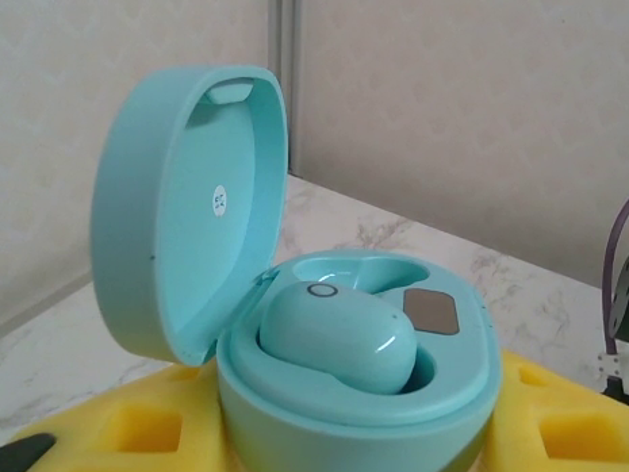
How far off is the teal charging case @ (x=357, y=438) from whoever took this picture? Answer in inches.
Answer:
2.4 in
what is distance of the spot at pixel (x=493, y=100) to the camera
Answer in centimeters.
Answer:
65.9 cm
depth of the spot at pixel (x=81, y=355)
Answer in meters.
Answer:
0.508 m
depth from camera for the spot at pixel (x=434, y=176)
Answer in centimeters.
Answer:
75.6 cm
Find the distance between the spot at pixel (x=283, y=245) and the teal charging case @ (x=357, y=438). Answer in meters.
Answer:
0.604 m
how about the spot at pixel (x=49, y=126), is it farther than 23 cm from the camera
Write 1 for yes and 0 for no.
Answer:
1
